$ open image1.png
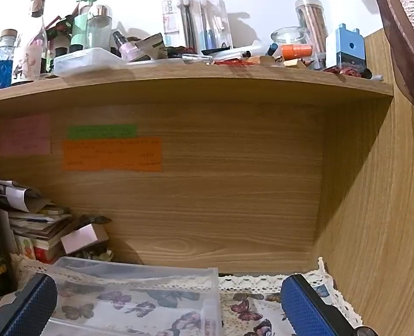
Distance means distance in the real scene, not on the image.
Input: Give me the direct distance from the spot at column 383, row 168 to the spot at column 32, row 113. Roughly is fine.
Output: Roughly 63 centimetres
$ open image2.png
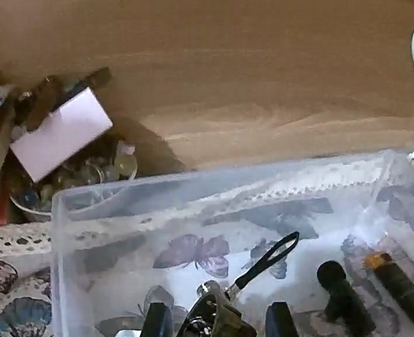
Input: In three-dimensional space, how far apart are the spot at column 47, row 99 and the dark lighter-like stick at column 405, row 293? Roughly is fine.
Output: Roughly 29 centimetres
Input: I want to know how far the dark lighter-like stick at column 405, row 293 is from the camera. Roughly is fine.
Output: Roughly 22 centimetres
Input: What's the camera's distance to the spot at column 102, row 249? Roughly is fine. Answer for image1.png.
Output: Roughly 47 centimetres
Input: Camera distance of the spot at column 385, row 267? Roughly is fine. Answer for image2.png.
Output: Roughly 24 centimetres
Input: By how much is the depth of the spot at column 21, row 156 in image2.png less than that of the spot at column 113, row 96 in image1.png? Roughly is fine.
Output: 14 centimetres
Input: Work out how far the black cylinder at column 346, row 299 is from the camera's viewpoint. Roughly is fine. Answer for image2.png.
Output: Roughly 21 centimetres
